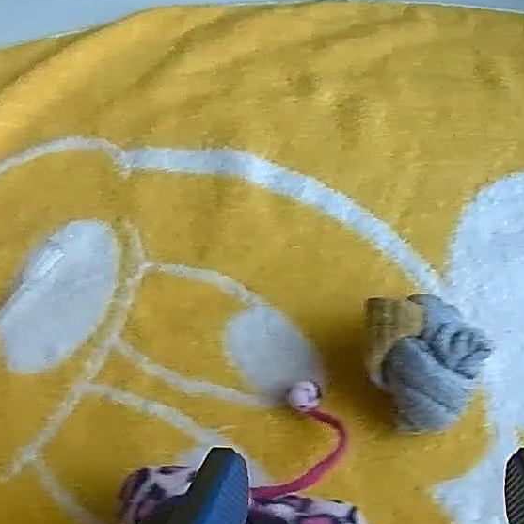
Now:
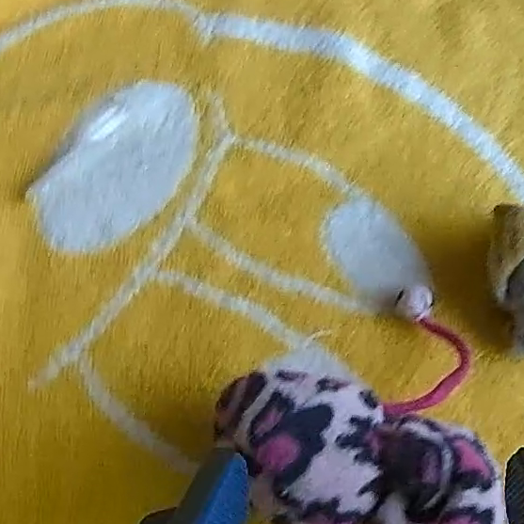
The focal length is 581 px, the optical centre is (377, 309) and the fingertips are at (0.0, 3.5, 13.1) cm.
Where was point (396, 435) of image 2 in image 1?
[261, 514]
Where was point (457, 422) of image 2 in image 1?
[336, 499]
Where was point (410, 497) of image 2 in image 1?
out of view
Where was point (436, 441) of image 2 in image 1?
[288, 519]
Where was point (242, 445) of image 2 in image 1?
out of view
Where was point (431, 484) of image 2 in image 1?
out of view
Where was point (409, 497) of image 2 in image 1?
out of view
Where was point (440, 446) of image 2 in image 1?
out of view
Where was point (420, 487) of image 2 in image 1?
out of view
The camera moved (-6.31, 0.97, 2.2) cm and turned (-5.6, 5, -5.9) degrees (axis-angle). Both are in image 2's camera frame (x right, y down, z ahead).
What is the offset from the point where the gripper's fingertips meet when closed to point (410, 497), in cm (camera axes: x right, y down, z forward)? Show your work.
Same point in image 1: out of view, so can't triangulate
Depth by eye ≈ 14.0 cm
Right of the camera ≈ 0.8 cm
Down from the camera ≈ 4.7 cm
From the fingertips = (right, down, depth) − fingertips = (0.8, 4.7, 14.0) − (0.0, 3.5, 13.1) = (0.8, 1.2, 0.9) cm
Between the fingers? maybe
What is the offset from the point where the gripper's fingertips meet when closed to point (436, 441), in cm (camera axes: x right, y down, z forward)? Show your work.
Same point in image 1: (288, 519)
Lens distortion: significant, but it mostly cancels in the depth
With the camera's turn undone = (288, 519) rotated by (5.6, -5, 5.9) degrees = (221, 448)
Disparity in x = 221 − 436 = -215 px
Pixels from centre = 221 − 377 = -156 px
Depth = (focal length × move right − pixels from centre × move ahead) / disparity = (581 × (-6.31) − (-156) × 2.2) / (-215) = (-3666.11 − (-343.2)) / (-215) = -3322.91 / (-215) = 15.5 cm
Right of the camera = (x − centre x) × depth / focal length = (436 − 377) × 15.5 / 581 = 1.6 cm
Down from the camera = (y − centre y) × depth / focal length = (441 − 309) × 15.5 / 581 = 3.5 cm
From the fingertips = (right, down, depth) − fingertips = (1.6, 3.5, 15.5) − (0.0, 3.5, 13.1) = (1.6, 0.0, 2.4) cm
Between the fingers? no
